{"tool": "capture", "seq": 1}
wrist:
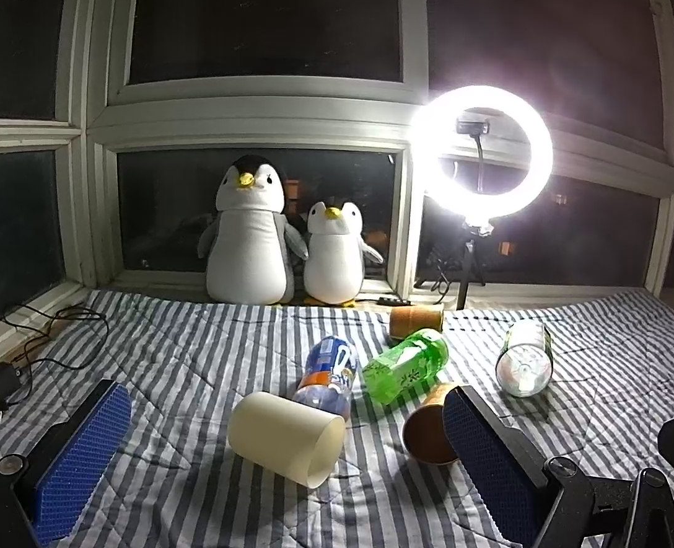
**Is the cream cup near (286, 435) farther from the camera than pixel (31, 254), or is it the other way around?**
pixel (31, 254)

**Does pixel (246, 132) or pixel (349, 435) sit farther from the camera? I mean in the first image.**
pixel (246, 132)

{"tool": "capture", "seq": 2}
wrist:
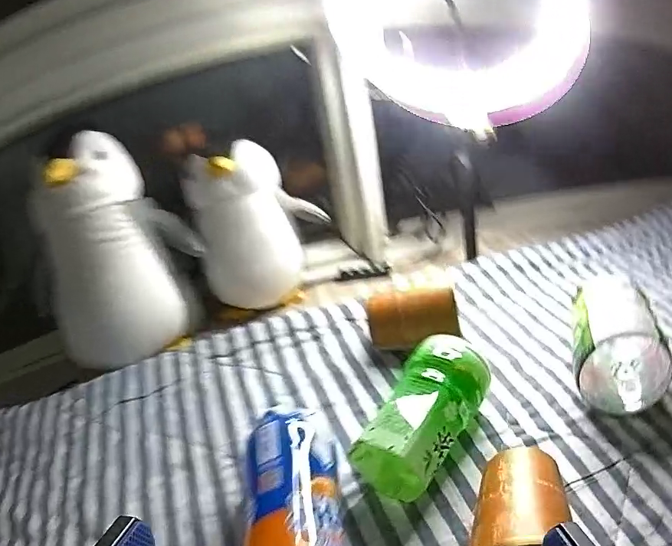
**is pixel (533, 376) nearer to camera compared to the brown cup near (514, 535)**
no

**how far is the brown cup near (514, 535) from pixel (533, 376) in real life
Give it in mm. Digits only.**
214

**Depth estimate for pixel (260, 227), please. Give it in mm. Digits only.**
536

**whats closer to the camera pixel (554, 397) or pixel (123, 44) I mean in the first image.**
pixel (554, 397)

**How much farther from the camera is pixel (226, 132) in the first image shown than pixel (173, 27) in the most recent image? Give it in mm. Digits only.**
243

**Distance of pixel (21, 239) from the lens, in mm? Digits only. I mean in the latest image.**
559

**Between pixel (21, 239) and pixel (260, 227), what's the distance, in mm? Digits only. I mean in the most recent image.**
352

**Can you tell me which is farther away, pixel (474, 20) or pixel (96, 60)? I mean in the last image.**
pixel (474, 20)

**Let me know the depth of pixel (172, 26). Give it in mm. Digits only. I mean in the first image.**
643

